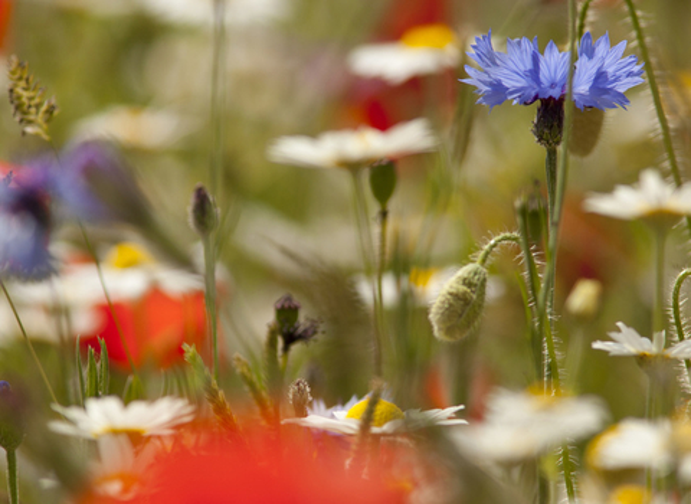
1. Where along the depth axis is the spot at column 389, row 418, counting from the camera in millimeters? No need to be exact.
277 mm
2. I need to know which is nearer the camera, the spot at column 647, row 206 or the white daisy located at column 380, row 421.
the white daisy located at column 380, row 421
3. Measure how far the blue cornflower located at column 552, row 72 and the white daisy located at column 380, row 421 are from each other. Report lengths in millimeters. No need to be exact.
94 mm
